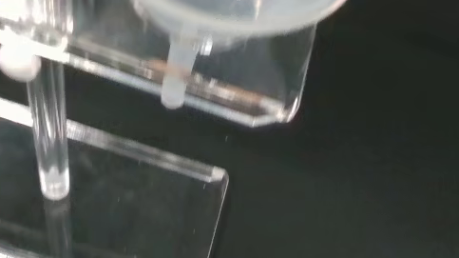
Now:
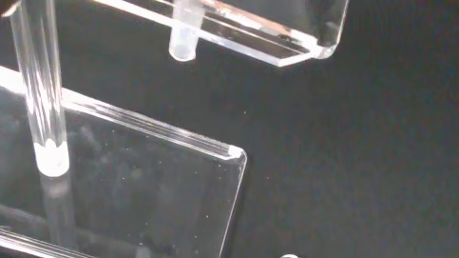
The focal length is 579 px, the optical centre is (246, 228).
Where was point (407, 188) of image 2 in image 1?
[372, 202]
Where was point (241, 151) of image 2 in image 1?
[224, 174]
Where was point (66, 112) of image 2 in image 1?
[67, 144]
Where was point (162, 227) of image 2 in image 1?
[153, 241]
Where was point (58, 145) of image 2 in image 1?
[61, 172]
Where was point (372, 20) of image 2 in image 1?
[339, 52]
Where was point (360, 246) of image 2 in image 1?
[331, 255]
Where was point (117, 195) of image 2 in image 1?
[112, 214]
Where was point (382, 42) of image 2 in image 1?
[348, 72]
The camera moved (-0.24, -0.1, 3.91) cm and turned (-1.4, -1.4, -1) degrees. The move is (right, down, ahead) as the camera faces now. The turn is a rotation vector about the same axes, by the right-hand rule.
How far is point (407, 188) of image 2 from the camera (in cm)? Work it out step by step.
Match in image 1: (372, 202)
Lens distortion: small
Corrected for the turn = (372, 202) rotated by (1.4, 1.4, 1) degrees = (388, 190)
Shift in x = 388 − 407 = -19 px
Pixels from centre = 388 − 246 = 142 px
Depth = (focal length × move right − pixels from centre × move ahead) ÷ shift = (579 × (-0.24) − 142 × 3.91) ÷ (-19) = (-138.96 − 555.22) ÷ (-19) = -694.18 ÷ (-19) = 36.5 cm
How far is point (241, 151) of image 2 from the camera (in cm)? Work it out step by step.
Match in image 1: (224, 174)
Lens distortion: small
Corrected for the turn = (224, 174) rotated by (1.4, 1.4, 1) degrees = (239, 159)
Shift in y = 159 − 151 = 8 px, too small to triangulate
Depth by eye ≈ 34.6 cm
